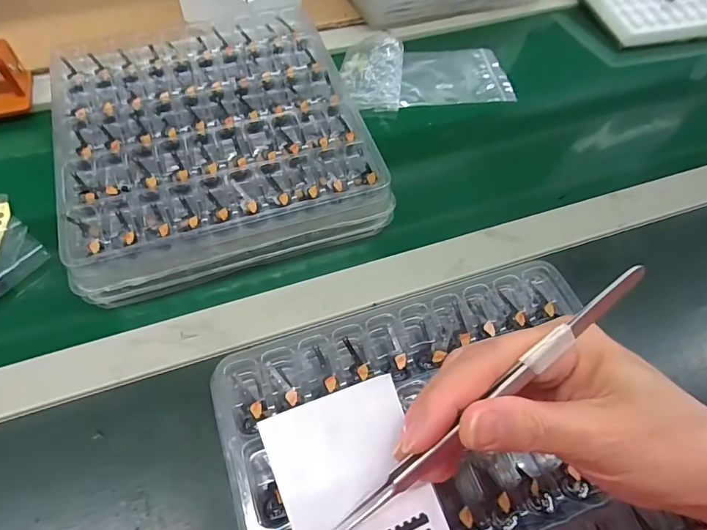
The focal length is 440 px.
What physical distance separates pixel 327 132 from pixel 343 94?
0.158 ft

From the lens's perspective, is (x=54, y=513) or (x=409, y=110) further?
(x=409, y=110)

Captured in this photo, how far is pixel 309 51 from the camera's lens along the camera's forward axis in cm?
43.1

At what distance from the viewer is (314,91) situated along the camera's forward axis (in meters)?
0.404

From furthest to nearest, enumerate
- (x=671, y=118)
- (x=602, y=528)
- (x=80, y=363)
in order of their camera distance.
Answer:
(x=671, y=118), (x=80, y=363), (x=602, y=528)

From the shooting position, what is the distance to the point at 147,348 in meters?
0.327

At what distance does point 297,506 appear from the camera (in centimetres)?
18.1

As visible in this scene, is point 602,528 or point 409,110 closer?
point 602,528

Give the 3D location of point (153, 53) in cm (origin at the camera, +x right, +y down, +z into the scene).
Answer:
(-19.7, -20.9, 41.7)

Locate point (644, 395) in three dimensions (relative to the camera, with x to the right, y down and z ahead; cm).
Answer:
(10.9, 4.9, 17.4)

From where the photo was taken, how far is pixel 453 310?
313 mm

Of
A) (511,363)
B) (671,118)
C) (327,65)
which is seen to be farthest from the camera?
(671,118)

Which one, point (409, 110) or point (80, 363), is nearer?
point (80, 363)

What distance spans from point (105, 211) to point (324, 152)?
18.0cm

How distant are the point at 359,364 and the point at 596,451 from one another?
151 millimetres

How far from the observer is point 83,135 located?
360 mm

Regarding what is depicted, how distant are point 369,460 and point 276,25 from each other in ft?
1.391

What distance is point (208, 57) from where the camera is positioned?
0.421 m

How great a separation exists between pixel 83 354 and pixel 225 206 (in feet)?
0.512

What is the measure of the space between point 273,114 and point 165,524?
0.326m

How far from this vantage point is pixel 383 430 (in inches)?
7.54

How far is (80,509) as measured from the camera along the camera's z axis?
271 millimetres

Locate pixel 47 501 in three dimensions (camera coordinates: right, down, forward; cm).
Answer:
(-20.0, 15.5, 27.2)
